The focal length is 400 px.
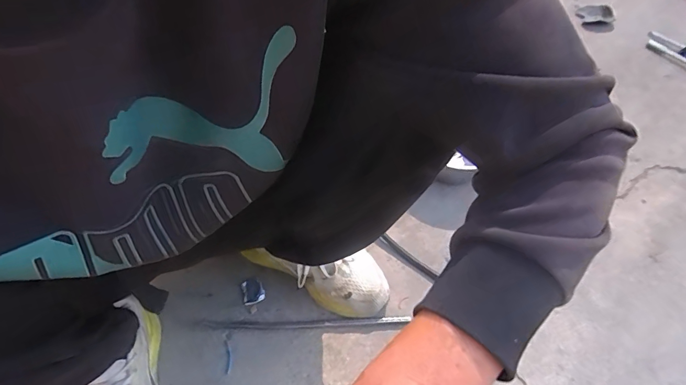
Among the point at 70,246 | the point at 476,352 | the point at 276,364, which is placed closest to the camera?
the point at 476,352

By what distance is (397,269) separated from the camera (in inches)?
25.67

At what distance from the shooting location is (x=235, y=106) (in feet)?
0.751

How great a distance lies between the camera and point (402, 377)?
215 mm

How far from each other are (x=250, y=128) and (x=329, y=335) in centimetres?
43.3

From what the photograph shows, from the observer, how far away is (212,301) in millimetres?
622

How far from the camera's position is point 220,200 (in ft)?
0.891

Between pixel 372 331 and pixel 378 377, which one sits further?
pixel 372 331

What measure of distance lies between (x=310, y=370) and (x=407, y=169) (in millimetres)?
388

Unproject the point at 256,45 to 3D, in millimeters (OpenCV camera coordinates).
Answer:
(-45, -76, 209)

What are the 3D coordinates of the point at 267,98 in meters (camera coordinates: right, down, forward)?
(-0.042, -0.053, 0.227)

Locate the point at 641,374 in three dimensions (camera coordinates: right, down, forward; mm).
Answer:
(425, 260, 574)

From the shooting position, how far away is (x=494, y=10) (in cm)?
21.9

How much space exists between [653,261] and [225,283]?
71.6 cm

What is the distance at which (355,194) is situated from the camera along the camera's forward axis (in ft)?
1.040

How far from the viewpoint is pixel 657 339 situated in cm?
60.5

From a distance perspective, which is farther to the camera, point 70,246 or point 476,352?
point 70,246

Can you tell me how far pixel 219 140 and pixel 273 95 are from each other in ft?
0.144

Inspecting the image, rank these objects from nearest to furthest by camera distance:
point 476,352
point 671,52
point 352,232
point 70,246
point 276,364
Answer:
1. point 476,352
2. point 70,246
3. point 352,232
4. point 276,364
5. point 671,52

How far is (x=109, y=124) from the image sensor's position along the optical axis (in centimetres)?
19.8

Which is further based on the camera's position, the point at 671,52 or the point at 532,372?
the point at 671,52

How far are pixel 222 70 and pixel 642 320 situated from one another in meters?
0.713

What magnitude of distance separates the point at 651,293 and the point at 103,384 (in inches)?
31.28
